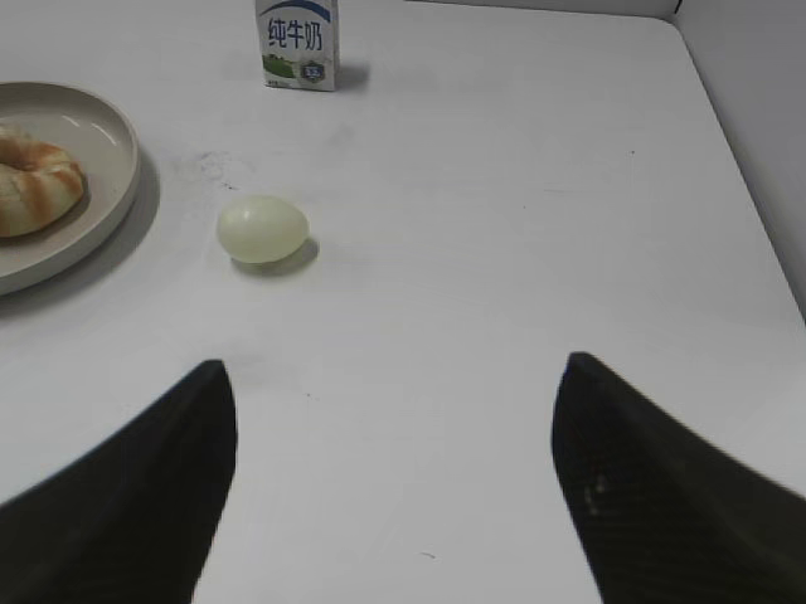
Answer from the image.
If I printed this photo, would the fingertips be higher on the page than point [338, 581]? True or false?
True.
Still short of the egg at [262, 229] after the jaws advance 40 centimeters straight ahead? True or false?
False.
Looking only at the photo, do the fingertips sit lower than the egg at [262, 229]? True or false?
True.
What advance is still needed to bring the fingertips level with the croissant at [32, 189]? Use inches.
12
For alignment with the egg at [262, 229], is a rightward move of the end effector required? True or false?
False.
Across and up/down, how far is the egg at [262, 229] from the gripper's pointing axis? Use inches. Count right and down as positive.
-3, 2
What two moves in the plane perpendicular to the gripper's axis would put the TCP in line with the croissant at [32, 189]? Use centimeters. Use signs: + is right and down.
-23, 4
